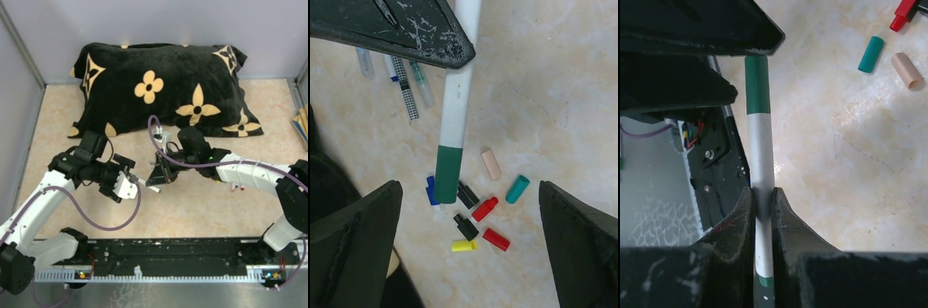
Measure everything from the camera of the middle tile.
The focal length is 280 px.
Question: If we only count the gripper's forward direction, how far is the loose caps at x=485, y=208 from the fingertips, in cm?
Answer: 6.6 cm

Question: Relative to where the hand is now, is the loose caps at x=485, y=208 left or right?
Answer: right

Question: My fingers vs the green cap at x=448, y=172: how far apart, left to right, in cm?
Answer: left: 1.1 cm

